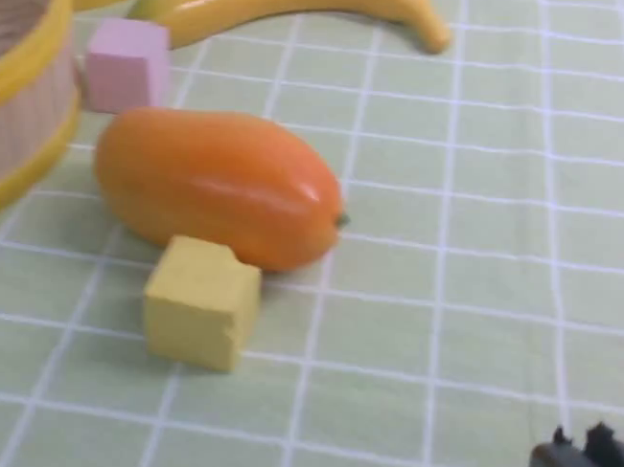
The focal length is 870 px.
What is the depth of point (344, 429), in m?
0.312
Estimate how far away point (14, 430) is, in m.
0.313
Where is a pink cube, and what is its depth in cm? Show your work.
Pixel: (127, 46)
Edge pixels: (84, 66), (170, 66)
Apparent size = 170 − 84 = 86 px
Real size ≈ 4.5 cm
Distance from the camera = focal length × real size ÷ apparent size = 870 × 4.5 ÷ 86 = 45.5 cm
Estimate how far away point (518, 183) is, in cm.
41.3
